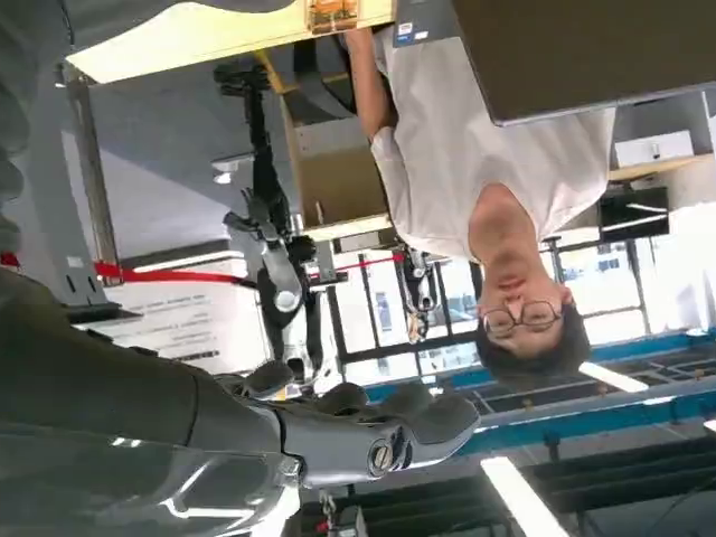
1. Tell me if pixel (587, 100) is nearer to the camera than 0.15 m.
no
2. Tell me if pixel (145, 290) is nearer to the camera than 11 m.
yes
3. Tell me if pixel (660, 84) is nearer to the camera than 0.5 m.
yes
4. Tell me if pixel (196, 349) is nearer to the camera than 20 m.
yes
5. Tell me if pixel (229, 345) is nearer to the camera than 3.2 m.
no
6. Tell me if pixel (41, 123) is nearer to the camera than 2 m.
yes
